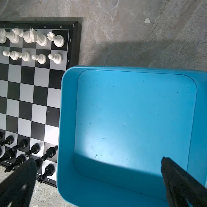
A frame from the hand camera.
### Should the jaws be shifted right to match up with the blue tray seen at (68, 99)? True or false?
false

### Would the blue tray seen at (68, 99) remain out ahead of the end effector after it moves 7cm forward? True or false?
true

